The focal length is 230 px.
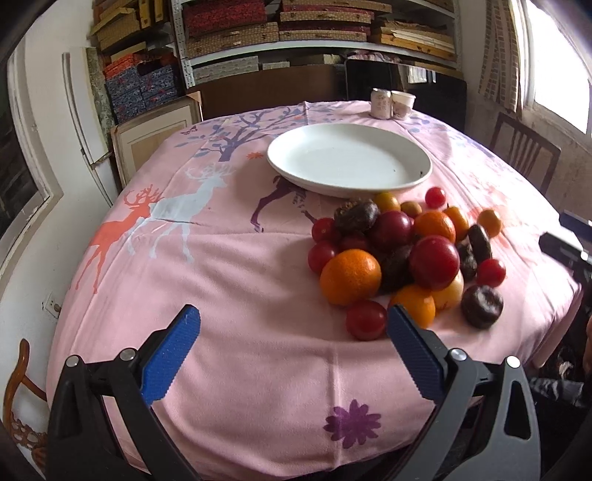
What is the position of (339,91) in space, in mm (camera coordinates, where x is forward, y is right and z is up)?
(1124, 277, 910)

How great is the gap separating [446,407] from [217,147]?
549 millimetres

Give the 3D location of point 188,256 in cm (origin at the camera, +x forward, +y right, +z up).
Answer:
(23.0, -11.4, -1.5)

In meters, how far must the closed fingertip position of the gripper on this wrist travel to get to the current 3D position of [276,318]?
0.050

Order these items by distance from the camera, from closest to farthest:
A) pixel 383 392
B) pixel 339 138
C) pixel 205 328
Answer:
pixel 383 392 < pixel 205 328 < pixel 339 138

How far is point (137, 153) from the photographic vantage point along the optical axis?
1106mm

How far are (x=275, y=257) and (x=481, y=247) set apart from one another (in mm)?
214

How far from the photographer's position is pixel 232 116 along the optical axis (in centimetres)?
67.0

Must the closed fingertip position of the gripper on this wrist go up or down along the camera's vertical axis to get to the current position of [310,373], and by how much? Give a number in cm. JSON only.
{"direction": "down", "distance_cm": 5.1}

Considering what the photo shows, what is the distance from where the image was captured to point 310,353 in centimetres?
14.5

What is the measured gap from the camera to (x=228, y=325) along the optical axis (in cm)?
17.1

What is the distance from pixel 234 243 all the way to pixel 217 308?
0.262 ft

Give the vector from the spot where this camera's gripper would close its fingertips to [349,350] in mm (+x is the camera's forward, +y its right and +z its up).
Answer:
(12, 40, -39)

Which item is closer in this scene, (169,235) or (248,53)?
(169,235)

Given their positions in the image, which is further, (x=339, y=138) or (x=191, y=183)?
(x=339, y=138)

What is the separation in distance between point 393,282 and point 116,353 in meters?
0.248

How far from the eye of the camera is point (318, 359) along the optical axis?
142mm

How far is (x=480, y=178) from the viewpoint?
0.308 metres

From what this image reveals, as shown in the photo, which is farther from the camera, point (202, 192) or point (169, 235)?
point (202, 192)

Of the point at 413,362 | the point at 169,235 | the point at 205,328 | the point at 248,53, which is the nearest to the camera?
the point at 413,362

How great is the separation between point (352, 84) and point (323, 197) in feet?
3.896

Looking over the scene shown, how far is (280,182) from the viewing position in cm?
32.3

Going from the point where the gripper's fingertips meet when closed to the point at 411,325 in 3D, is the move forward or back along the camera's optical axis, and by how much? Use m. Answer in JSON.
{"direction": "back", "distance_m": 0.045}

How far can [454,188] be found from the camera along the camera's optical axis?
0.286 meters

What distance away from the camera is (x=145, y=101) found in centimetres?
104.1

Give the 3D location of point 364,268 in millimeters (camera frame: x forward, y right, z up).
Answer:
(153, 50, -17)

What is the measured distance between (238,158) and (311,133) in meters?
0.148
